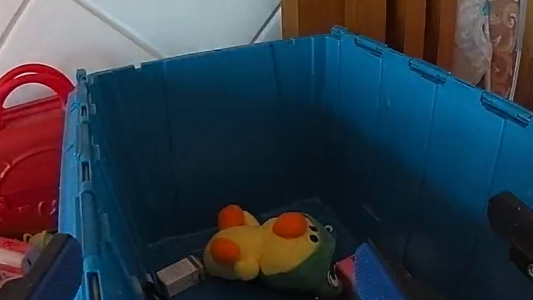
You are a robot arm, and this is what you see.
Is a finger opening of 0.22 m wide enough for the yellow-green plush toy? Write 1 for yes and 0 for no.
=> 1
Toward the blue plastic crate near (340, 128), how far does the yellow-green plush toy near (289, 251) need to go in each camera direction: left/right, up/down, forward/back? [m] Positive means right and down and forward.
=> (0.100, -0.155, 0.115)
